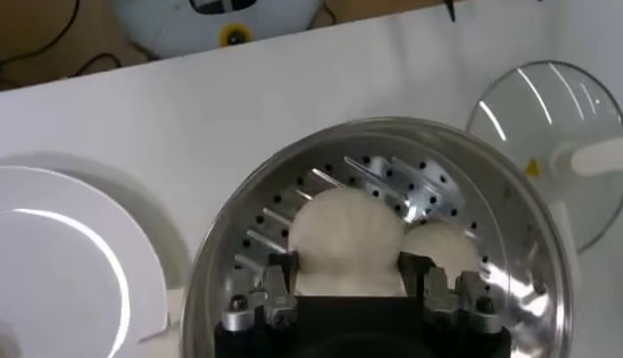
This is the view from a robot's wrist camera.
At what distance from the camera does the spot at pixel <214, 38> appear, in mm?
The depth is 934 millimeters.
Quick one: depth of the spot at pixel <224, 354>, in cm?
Roughly 13.6 centimeters from the viewpoint.
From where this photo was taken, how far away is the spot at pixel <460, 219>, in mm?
It's 345 millimeters away.
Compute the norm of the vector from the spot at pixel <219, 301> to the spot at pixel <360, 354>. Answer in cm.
About 20.0 centimeters, straight-line.
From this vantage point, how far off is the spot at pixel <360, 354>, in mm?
About 129 millimeters.
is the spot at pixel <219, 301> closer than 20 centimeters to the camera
no
